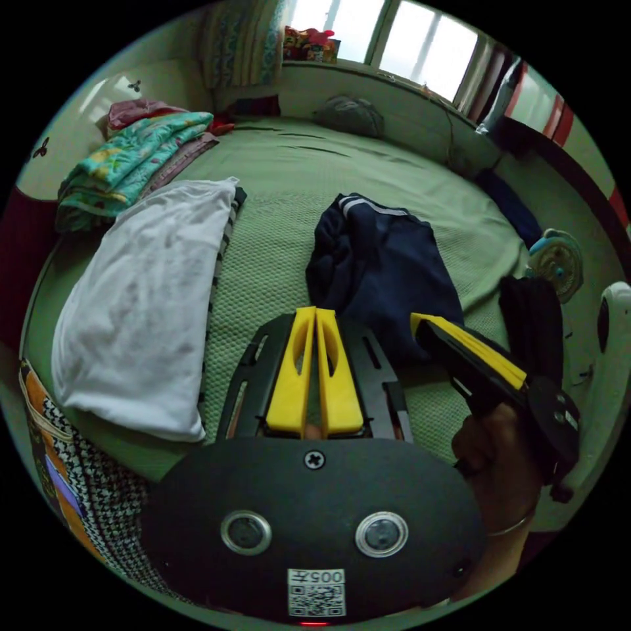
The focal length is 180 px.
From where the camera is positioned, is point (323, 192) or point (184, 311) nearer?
point (184, 311)

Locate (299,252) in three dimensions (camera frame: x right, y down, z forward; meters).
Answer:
(-0.025, -0.089, 0.233)

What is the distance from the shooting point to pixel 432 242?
10.51 inches

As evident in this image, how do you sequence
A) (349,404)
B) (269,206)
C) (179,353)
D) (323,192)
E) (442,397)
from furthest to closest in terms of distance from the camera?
(323,192) → (269,206) → (442,397) → (179,353) → (349,404)

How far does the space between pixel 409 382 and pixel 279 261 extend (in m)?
0.217

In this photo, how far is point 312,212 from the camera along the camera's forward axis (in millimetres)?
271

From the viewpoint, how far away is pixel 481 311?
255 mm

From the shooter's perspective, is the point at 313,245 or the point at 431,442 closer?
the point at 431,442

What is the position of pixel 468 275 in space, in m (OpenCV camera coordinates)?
(0.300, -0.090, 0.288)

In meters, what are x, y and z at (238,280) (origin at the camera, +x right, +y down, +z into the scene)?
(-0.094, -0.047, 0.203)

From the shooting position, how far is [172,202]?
17.5 cm

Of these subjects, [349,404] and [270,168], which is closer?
[349,404]

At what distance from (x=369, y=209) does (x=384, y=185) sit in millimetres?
265

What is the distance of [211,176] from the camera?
30.5cm

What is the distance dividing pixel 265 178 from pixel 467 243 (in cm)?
47.7

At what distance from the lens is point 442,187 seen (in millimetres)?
485

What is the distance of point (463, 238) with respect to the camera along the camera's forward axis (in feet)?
1.092

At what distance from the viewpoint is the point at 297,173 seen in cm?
32.8

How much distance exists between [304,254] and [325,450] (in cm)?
22.5

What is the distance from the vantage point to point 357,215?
0.200m

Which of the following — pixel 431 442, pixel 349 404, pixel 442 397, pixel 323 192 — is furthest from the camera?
pixel 323 192

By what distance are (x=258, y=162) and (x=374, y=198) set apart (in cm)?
30.4

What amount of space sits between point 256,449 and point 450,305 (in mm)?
284
